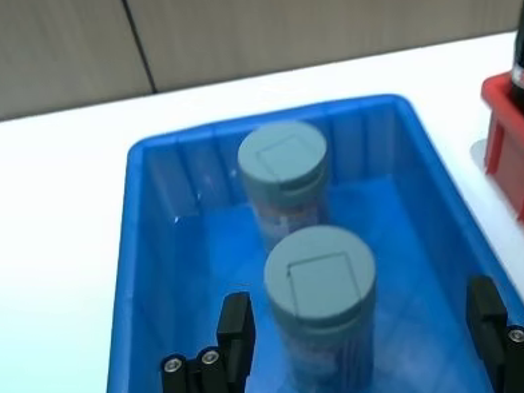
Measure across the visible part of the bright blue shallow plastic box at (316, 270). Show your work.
Actual span: about 17.1 cm
Endpoints: (116, 293), (491, 251)
Apparent span = sqrt((491 - 116)^2 + (293 - 251)^2) = 377 px
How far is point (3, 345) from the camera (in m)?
0.298
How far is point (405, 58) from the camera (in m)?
0.511
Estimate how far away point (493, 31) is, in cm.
53.6
